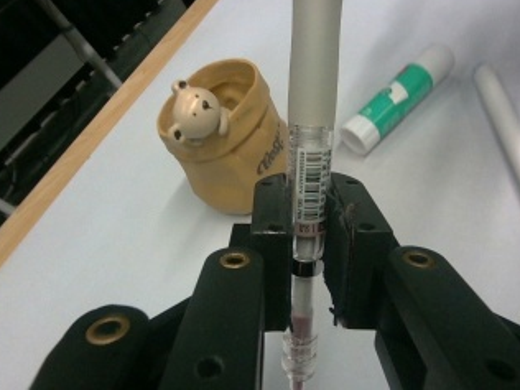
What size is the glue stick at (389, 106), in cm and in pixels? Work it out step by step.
Real size: about 9.9 cm
Edges: (348, 146), (449, 50)
Size in the image = sqrt((449 - 348)^2 + (146 - 50)^2) = 139 px
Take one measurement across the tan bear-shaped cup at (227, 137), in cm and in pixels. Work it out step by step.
Real size: about 7.2 cm
Edges: (181, 164), (276, 110)
Size in the image = sqrt((276 - 181)^2 + (164 - 110)^2) = 109 px
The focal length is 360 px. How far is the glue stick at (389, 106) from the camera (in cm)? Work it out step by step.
Distance = focal length * real size / size in the image = 360 * 9.9 / 139 = 25.6 cm
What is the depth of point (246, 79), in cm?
24.8
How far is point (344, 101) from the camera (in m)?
0.294
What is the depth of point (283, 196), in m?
0.086
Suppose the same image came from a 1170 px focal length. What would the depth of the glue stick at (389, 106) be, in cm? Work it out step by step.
Distance = focal length * real size / size in the image = 1170 * 9.9 / 139 = 83.3 cm
